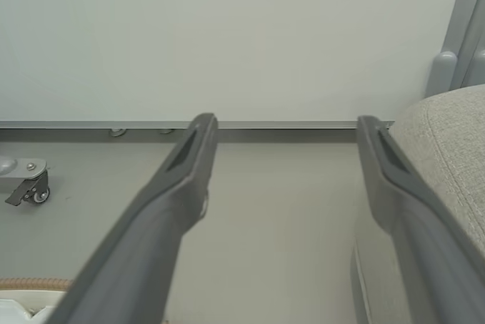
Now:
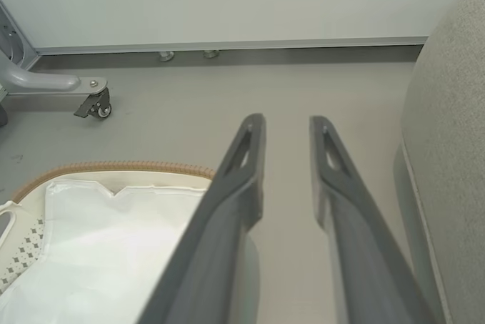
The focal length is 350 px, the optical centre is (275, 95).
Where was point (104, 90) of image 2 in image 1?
[42, 174]
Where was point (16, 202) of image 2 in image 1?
out of view
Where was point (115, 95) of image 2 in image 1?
[55, 176]
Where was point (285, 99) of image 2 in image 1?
[240, 183]
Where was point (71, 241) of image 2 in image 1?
out of view
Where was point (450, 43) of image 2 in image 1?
hidden
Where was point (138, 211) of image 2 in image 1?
out of view
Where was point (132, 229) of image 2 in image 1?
out of view
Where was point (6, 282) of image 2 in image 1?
out of view
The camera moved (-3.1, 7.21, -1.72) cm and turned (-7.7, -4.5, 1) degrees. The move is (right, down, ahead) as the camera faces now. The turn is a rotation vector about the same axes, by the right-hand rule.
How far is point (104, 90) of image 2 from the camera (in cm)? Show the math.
Same point in image 1: (42, 174)
Lens distortion: small
With the camera's turn undone = (42, 174) rotated by (7.7, 4.5, -1) degrees = (85, 127)
Disparity in y = 127 − 90 = 37 px
Pixels from centre = 127 − 95 = 32 px
Depth = (focal length × move down − pixels from centre × move ahead) / disparity = (350 × 7.21 − 32 × (-1.72)) / 37 = (2523.5 − (-55.04)) / 37 = 2578.54 / 37 = 69.7 cm
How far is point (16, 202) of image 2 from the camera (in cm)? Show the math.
Same point in image 1: out of view, so can't triangulate
Depth ≈ 42.1 cm
